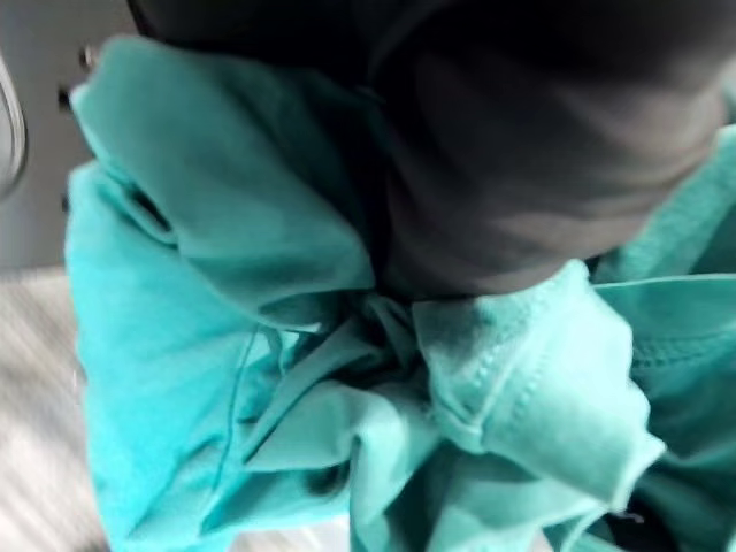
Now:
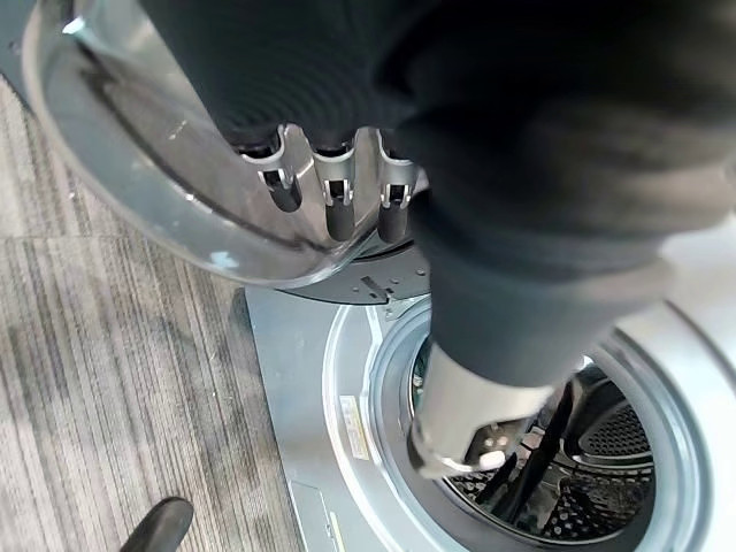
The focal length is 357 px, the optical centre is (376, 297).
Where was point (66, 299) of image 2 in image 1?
out of view
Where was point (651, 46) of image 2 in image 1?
on the gripper
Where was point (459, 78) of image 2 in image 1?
on the gripper
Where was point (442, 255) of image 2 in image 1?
on the gripper
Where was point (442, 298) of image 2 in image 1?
on the gripper
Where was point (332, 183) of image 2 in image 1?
out of view
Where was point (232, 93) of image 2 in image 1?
on the gripper
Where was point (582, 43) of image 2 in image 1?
on the gripper
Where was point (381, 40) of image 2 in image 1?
on the gripper
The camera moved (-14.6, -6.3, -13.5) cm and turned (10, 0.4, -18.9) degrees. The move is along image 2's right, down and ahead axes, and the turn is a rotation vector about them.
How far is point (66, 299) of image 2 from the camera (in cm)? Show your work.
In image 1: out of view, so can't triangulate
Estimated depth: about 45.9 cm
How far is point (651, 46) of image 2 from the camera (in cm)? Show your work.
In image 1: it moves with the camera, so can't triangulate
Estimated depth: about 4.4 cm
